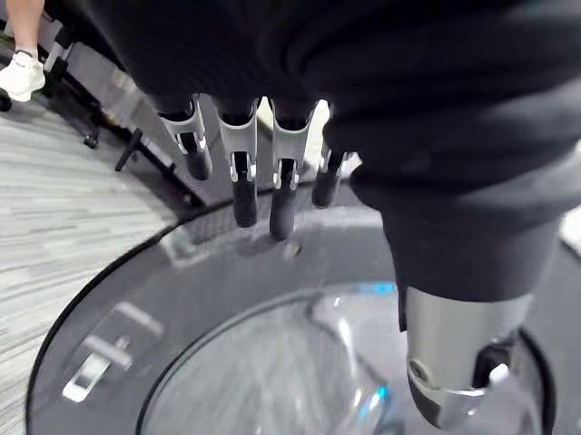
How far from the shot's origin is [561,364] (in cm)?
20.2

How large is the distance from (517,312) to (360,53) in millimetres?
66

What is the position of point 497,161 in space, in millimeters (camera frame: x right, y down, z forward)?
(34, -11, 46)

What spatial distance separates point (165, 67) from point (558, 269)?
0.888 feet

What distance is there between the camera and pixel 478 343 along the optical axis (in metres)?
0.067

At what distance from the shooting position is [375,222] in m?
0.165

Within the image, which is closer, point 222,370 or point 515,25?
point 515,25

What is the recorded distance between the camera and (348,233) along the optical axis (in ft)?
0.547

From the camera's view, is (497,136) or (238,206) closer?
(497,136)

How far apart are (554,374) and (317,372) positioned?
0.601 feet

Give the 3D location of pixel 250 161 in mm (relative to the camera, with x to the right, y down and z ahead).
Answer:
(-25, -33, 143)

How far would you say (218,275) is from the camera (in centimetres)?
16.0

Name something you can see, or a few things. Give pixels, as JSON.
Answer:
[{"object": "round glass door", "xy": [110, 300]}]

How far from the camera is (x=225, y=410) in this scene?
0.162 meters

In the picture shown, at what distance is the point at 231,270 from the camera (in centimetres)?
16.2

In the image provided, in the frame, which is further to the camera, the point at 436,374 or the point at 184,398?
the point at 184,398

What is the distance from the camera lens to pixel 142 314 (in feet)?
0.484

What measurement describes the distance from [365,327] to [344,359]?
2.4 cm
